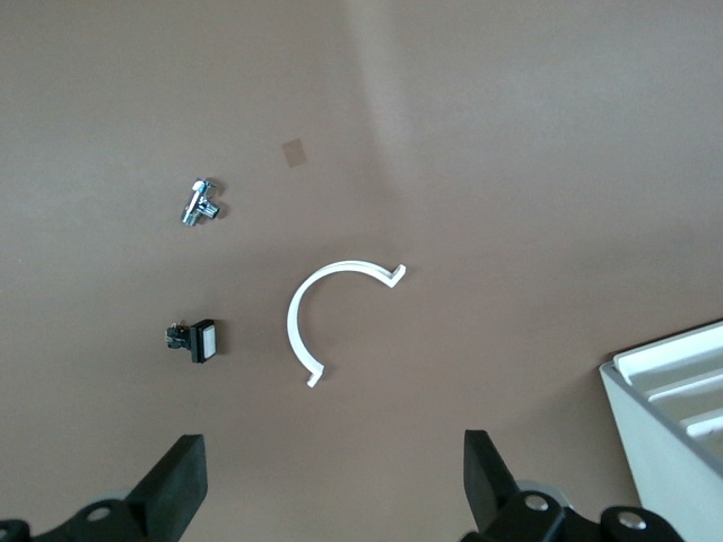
Looking at this photo, what's the depth of the spot at [671, 28]? -> 47.6 centimetres or so.
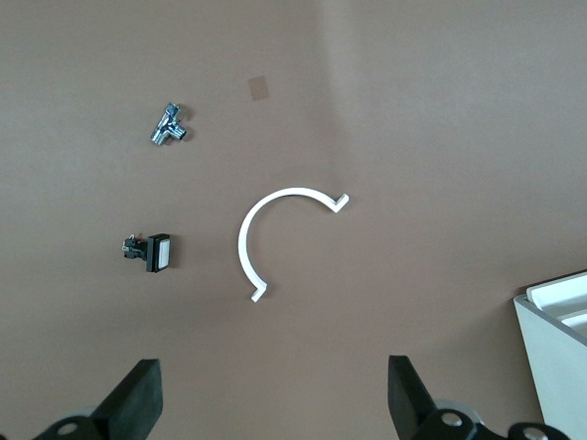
Looking at this photo, what's the depth of the spot at [136, 286]? -> 57.0 centimetres or so.
